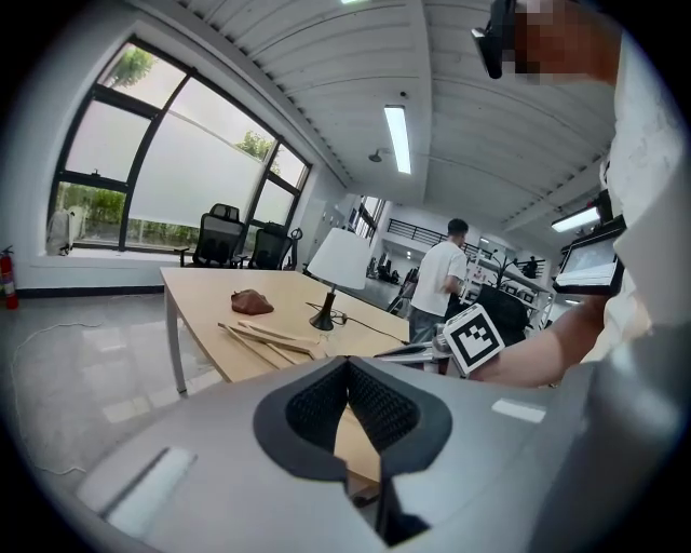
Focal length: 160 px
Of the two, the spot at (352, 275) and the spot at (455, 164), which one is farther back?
the spot at (455, 164)

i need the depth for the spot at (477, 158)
154 centimetres

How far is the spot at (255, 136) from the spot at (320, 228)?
186 centimetres

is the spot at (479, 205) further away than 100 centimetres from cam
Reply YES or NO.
YES

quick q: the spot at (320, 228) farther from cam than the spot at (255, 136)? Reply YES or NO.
YES

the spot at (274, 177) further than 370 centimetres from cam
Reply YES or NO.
NO

